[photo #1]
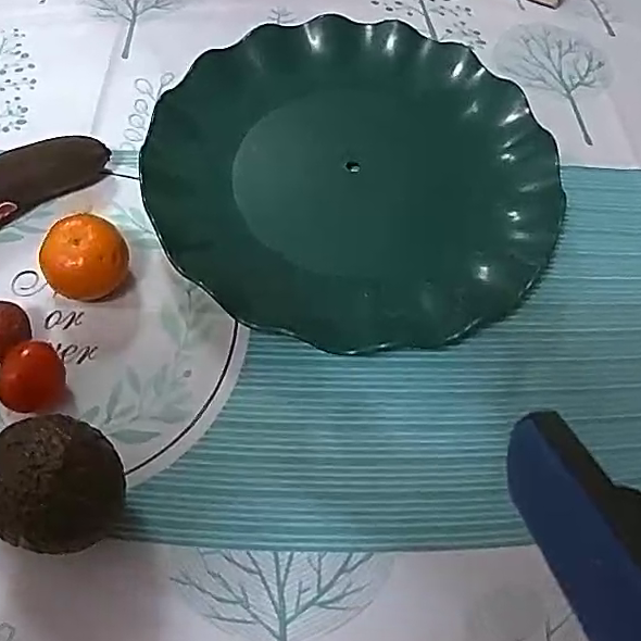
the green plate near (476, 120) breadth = 24.1 centimetres.
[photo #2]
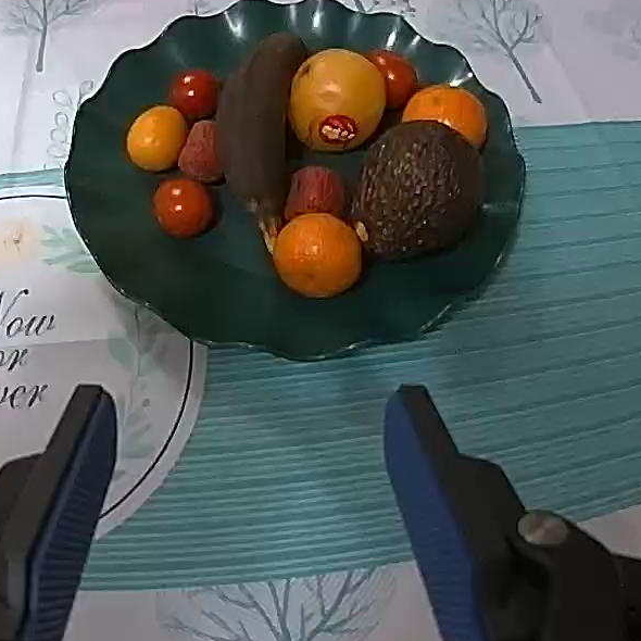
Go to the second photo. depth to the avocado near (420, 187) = 28.7 centimetres.
